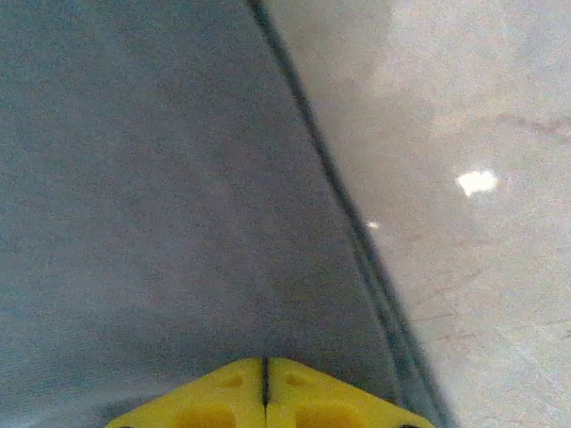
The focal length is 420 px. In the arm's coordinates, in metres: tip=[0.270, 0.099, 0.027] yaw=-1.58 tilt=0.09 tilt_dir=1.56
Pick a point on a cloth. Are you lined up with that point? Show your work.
Cloth: pixel (103, 180)
Spot straight below the gripper: (267, 358)
Offset right in the image ≈ -0.032 m
Offset up in the image ≈ 0.043 m
Image right, in the arm's axes = (cos(yaw), sin(yaw)) = (cos(-1.58), sin(-1.58)) = (-0.009, -1.000)
Image up, in the arm's axes = (-sin(yaw), cos(yaw)) = (1.000, -0.009)
Move = offset right * image right + offset up * image up = -0.032 * (-0.009, -1.000) + 0.043 * (1.000, -0.009) = (0.043, 0.032) m
Target = tip + move = (0.270, 0.099) + (0.043, 0.032) = (0.313, 0.131) m
Distance to move = sqrt(0.043^2 + 0.032^2) = 0.054 m
Lined up (within 0.02 m)? 0.054 >= 0.02, so no
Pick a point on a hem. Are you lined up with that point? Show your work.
Hem: pixel (341, 200)
Spot straight below the gripper: (267, 358)
Offset right in the image ≈ 0.015 m
Offset up in the image ≈ 0.039 m
Image right, in the arm's axes = (cos(yaw), sin(yaw)) = (cos(-1.58), sin(-1.58)) = (-0.009, -1.000)
Image up, in the arm's axes = (-sin(yaw), cos(yaw)) = (1.000, -0.009)
Move = offset right * image right + offset up * image up = 0.015 * (-0.009, -1.000) + 0.039 * (1.000, -0.009) = (0.039, -0.015) m
Target = tip + move = (0.270, 0.099) + (0.039, -0.015) = (0.309, 0.084) m
Distance to move = sqrt(0.039^2 + (-0.015)^2) = 0.042 m
Lined up (within 0.02 m)? 0.042 >= 0.02, so no
